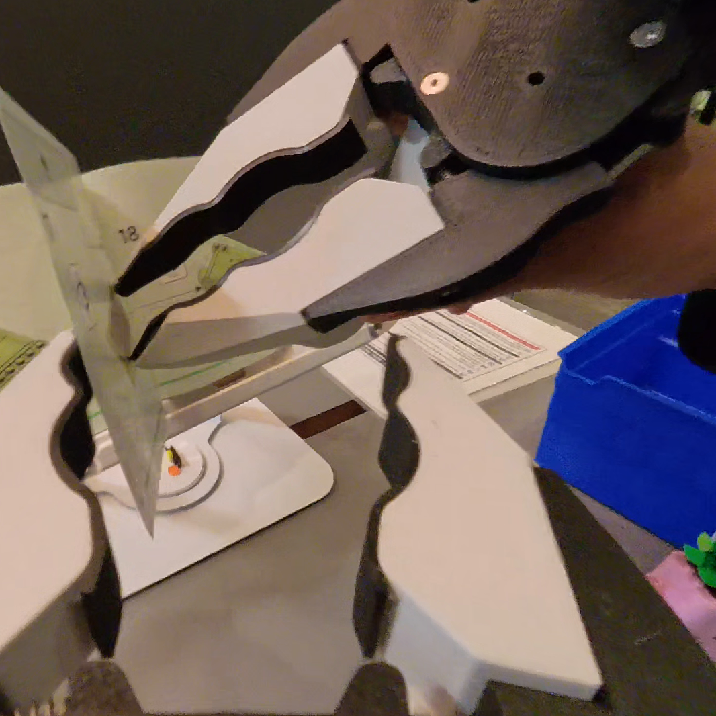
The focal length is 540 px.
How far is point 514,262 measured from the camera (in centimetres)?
13.7

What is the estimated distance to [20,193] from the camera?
0.193 metres

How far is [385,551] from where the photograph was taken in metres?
0.076

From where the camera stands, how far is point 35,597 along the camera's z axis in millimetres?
59

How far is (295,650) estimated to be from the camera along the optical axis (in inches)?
11.58

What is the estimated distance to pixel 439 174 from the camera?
0.474 ft

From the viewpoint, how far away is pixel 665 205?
0.564 ft

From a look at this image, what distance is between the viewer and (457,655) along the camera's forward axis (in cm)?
6.5

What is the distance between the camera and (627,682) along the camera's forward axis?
0.066 m
